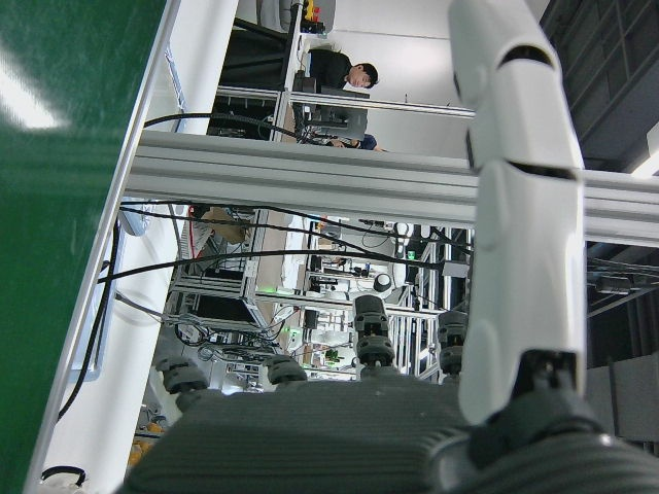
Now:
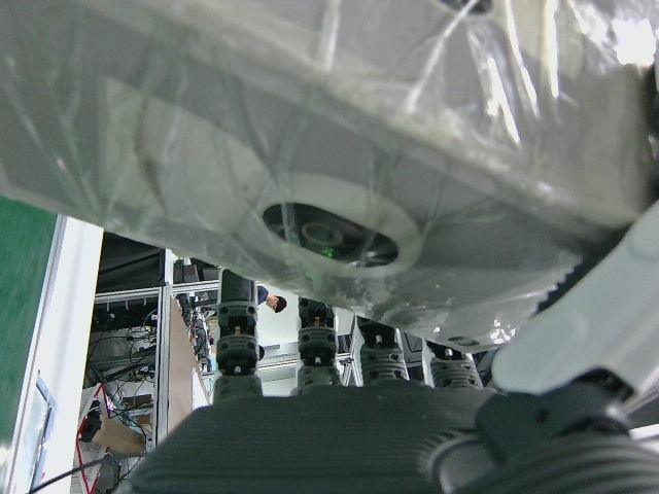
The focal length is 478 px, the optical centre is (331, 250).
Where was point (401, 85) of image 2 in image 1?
out of view
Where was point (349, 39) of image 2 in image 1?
out of view
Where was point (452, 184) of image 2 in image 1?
out of view
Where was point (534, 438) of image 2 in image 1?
on the gripper
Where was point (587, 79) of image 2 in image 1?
out of view
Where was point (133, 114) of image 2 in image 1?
out of view
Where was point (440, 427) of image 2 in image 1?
on the gripper
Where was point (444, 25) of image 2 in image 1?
out of view
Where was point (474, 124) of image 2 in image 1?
out of view
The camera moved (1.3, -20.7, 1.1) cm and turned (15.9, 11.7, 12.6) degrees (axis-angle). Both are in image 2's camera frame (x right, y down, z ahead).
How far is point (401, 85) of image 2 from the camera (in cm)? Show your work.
In image 1: out of view, so can't triangulate
Depth by eye ≈ 10.6 cm
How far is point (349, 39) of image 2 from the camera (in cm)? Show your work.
In image 1: out of view, so can't triangulate
Depth by eye ≈ 10.7 cm
